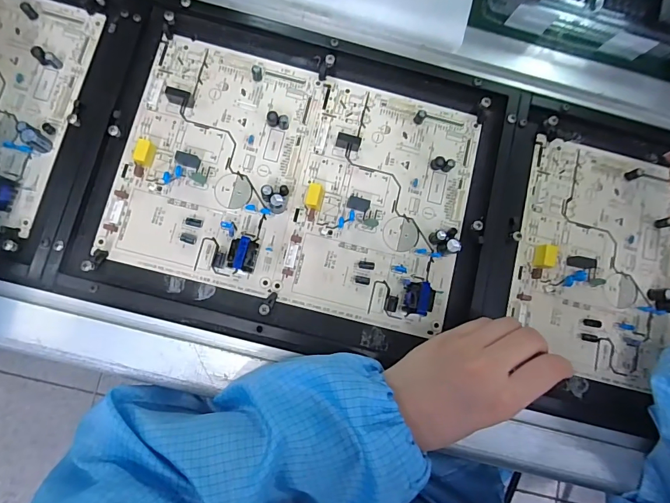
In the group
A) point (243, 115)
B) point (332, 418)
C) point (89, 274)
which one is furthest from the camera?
point (243, 115)

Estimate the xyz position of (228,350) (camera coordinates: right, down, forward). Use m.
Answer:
(-0.083, 0.077, 0.311)

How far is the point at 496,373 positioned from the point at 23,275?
34.5 centimetres

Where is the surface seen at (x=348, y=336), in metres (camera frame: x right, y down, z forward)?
(0.011, 0.069, 0.328)

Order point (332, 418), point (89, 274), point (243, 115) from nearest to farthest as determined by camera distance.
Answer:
point (332, 418)
point (89, 274)
point (243, 115)

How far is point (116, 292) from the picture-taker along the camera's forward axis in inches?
12.24

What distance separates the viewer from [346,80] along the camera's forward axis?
361 millimetres

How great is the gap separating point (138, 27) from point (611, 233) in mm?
444

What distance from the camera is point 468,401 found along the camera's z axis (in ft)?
0.823

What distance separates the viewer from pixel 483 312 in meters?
0.335

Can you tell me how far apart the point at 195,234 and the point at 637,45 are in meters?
0.411

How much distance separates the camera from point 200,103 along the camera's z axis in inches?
13.45

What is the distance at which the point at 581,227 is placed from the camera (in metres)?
0.363

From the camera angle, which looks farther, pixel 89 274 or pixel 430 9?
pixel 430 9

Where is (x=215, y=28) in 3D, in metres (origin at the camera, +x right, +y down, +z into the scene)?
(-0.106, -0.197, 0.353)

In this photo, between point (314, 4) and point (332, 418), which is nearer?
point (332, 418)

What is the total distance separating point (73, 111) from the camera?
12.68 inches

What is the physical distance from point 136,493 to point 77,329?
0.134 m

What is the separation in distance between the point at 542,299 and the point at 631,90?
0.699ft

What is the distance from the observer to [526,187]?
0.364 m

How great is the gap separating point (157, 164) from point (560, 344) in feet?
1.205

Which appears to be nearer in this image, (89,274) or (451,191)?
(89,274)

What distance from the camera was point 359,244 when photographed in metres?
0.341
